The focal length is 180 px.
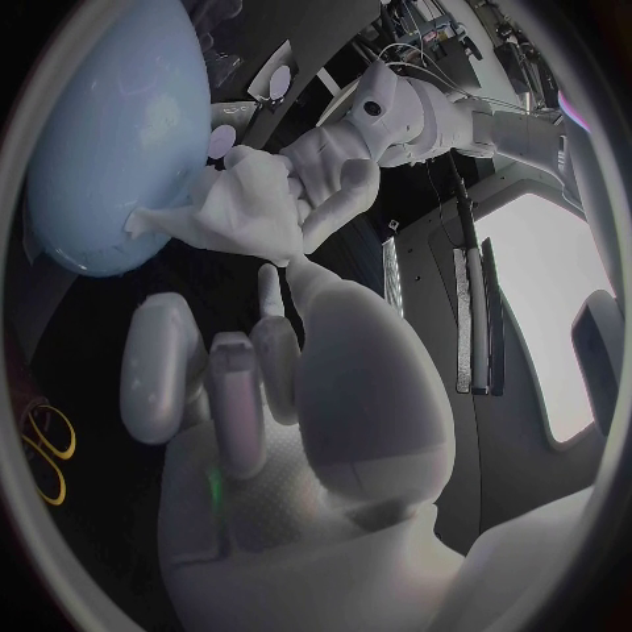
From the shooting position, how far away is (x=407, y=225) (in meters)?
2.425

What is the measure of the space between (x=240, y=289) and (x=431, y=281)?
191.5cm

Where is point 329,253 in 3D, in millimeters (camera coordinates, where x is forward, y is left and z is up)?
(1410, -153, 411)

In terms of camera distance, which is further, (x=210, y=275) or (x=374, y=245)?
(x=374, y=245)

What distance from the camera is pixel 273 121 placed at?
0.461 metres

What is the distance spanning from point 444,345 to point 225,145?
1.769m

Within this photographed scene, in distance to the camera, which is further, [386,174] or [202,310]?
[386,174]

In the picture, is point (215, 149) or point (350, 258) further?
point (350, 258)

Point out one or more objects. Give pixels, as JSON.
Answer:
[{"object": "mask", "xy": [244, 212]}, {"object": "balloon", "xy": [111, 138]}]

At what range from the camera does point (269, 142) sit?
3.982 feet

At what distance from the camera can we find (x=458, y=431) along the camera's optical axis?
89.8 centimetres

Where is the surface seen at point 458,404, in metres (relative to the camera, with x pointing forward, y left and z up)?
(0.988, -1.101, -0.531)

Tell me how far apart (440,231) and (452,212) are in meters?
0.330

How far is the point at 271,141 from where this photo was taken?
4.101ft

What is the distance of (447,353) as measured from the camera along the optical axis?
1242mm

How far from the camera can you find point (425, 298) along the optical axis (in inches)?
65.38

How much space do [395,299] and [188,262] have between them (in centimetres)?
205.0

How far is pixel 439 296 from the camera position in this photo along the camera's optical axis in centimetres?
153.2
